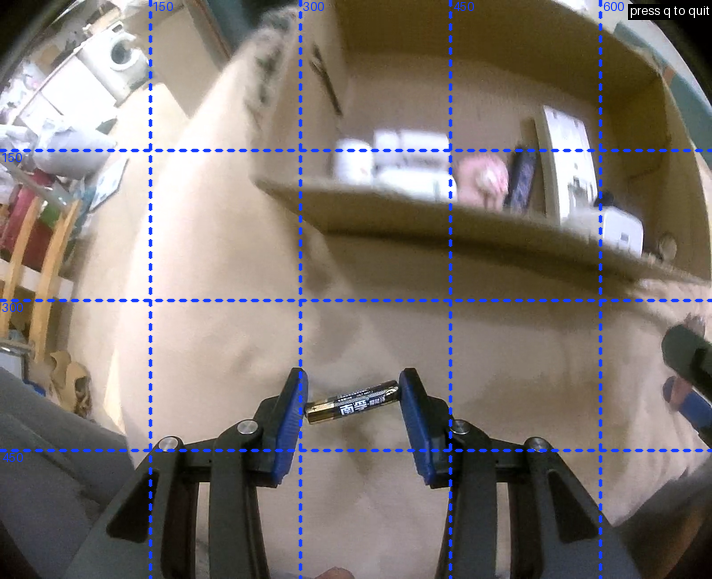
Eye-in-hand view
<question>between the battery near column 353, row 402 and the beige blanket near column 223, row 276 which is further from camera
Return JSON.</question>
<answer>{"estimate": "beige blanket"}</answer>
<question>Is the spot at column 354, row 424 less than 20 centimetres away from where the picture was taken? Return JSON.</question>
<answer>{"estimate": true}</answer>
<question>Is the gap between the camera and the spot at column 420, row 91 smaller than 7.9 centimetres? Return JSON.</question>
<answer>{"estimate": false}</answer>
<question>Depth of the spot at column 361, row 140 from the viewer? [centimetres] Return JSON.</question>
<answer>{"estimate_cm": 17.0}</answer>
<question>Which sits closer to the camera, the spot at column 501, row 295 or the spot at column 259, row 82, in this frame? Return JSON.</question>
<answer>{"estimate": "spot at column 501, row 295"}</answer>
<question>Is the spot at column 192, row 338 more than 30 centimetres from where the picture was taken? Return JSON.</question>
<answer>{"estimate": false}</answer>
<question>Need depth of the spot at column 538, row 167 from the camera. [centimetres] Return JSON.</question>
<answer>{"estimate_cm": 15.2}</answer>
